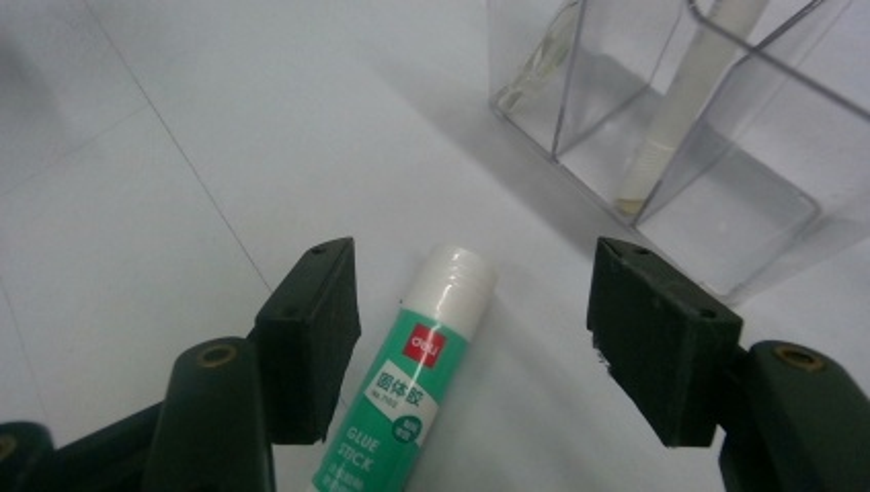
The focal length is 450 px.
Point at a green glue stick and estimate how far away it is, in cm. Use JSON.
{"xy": [378, 439], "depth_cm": 12.4}
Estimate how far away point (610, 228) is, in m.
0.167
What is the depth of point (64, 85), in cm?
23.6
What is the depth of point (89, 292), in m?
0.183
